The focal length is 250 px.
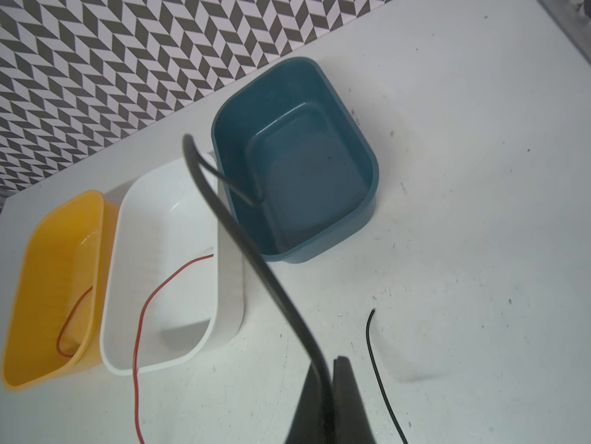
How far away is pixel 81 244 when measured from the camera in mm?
511

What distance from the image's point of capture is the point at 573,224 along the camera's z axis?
207 millimetres

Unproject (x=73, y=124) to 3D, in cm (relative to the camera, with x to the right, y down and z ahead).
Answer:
(-45.3, -18.6, 57.0)

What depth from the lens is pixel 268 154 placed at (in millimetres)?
416

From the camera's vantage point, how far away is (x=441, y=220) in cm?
26.4

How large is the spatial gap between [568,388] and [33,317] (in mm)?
677

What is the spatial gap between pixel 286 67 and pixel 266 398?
40.4cm

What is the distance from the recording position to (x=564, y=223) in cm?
21.1

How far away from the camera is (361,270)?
0.930 ft

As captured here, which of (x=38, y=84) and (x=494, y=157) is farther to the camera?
(x=38, y=84)

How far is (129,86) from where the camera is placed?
0.51 m

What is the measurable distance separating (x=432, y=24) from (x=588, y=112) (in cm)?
24.7

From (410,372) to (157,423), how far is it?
0.33 m

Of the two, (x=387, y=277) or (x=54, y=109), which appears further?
(x=54, y=109)

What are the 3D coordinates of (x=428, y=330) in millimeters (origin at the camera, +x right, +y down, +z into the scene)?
(131, 100, 228)

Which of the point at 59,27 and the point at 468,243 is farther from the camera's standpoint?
the point at 59,27

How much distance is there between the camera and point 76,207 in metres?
0.48
